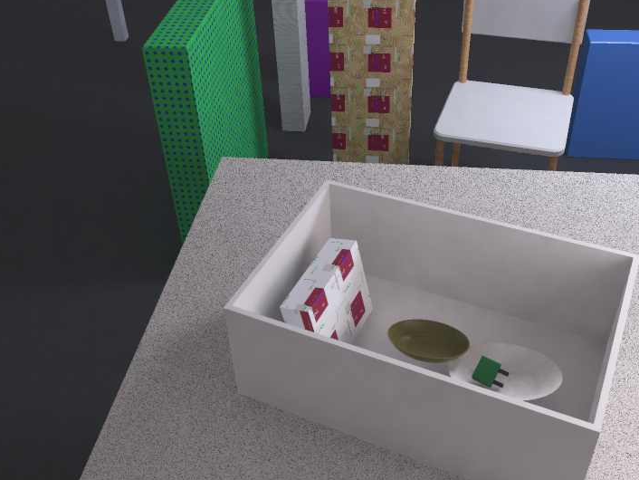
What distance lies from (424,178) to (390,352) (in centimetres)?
59.5

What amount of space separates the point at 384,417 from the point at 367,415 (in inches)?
1.25

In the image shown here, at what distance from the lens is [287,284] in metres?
1.413

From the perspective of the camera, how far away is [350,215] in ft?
4.933

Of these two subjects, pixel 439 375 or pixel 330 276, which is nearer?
pixel 439 375

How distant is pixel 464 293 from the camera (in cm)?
149.4

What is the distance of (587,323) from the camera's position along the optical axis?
55.13 inches

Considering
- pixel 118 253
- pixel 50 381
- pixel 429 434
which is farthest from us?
pixel 118 253

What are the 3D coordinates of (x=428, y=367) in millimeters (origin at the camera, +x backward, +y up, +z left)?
(-1380, -239, -205)

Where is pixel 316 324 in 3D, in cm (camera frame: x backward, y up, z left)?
(-128.5, -14.8, 0.6)

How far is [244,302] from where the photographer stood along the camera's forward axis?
1261mm

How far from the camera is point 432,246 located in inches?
57.38

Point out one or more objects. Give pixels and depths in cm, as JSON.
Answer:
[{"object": "box", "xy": [331, 293], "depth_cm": 132.6}, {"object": "bowl", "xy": [428, 340], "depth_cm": 134.6}, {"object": "plate", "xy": [516, 361], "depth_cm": 130.7}, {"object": "plug", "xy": [488, 372], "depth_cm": 123.4}]

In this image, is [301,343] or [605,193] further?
[605,193]

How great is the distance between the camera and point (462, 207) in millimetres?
1760

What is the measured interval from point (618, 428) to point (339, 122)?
1823mm

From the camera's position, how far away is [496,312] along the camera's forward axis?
1484 millimetres

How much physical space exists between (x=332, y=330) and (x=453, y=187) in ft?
2.113
